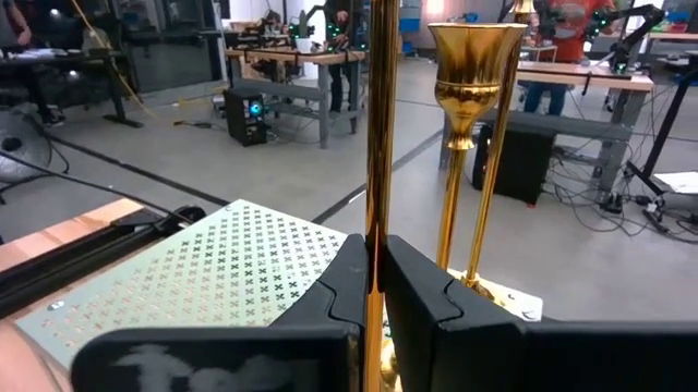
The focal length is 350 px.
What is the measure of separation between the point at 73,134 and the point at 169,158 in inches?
57.14

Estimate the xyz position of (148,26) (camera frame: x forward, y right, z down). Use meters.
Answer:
(4.614, -2.603, -2.184)

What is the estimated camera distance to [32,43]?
3.49 metres

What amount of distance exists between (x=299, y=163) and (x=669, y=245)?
2532 mm

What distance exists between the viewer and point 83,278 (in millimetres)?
485

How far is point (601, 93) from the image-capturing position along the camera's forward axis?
3.22 meters

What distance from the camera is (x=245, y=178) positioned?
2780 millimetres

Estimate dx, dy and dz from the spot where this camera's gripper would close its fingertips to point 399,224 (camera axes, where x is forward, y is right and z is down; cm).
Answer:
(207.6, 30.9, 17.6)

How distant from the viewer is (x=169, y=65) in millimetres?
5003

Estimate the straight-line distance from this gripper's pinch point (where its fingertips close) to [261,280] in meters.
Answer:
0.20

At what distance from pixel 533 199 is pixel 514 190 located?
140 mm

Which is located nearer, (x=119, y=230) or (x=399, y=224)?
(x=119, y=230)

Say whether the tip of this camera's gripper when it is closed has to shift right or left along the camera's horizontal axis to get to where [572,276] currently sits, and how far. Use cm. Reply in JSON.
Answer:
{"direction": "right", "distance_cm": 111.4}

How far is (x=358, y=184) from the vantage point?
2.68m

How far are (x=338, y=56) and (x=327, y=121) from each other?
57.4 cm

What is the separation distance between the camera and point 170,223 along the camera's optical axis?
1.894 ft

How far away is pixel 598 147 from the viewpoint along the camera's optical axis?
257.0 cm

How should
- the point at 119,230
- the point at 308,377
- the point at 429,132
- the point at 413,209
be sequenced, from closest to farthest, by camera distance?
1. the point at 308,377
2. the point at 119,230
3. the point at 413,209
4. the point at 429,132

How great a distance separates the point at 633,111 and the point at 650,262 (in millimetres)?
944

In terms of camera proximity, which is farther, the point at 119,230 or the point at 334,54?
the point at 334,54

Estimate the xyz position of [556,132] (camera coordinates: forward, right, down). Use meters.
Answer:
(2.255, 1.337, -0.389)

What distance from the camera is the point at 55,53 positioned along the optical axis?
3406 mm

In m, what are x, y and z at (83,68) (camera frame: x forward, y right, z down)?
(4.010, -3.011, -1.427)

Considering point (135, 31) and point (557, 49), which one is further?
point (135, 31)

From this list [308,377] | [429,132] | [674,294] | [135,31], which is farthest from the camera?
[135,31]

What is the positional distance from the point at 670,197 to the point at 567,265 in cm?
108.3

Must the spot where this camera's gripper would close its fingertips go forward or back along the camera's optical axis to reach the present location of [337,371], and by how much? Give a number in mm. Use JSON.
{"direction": "back", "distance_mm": 75}
